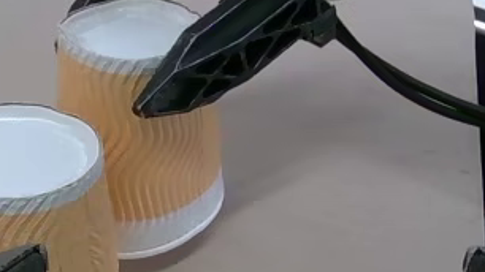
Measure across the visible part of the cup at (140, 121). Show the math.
True size: about 10.5 cm
Endpoints: (115, 0), (167, 250)
Apparent size = sqrt((167 - 115)^2 + (250 - 0)^2) = 255 px
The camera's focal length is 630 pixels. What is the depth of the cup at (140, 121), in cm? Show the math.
Depth = focal length * true size / apparent size = 630 * 10.5 / 255 = 25.9 cm
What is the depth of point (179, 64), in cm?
20.7
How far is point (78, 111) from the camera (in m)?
0.23
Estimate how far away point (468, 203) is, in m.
0.34
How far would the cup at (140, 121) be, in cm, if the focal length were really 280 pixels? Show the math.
Depth = focal length * true size / apparent size = 280 * 10.5 / 255 = 11.5 cm
